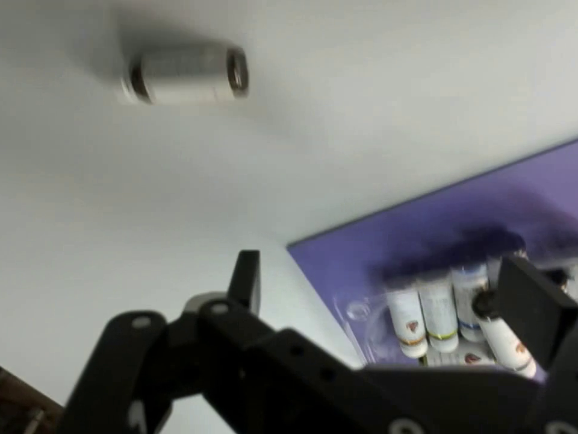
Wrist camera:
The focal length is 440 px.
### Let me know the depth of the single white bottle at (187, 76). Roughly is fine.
It's 0.25 meters away.

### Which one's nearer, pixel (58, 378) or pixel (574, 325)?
Pixel (574, 325) is the nearer one.

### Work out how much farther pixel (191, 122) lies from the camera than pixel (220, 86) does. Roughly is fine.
That's about 0.04 meters.

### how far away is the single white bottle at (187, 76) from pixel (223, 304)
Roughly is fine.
Best guess: 0.18 meters.

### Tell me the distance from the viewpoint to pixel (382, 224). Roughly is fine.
About 0.31 meters from the camera.

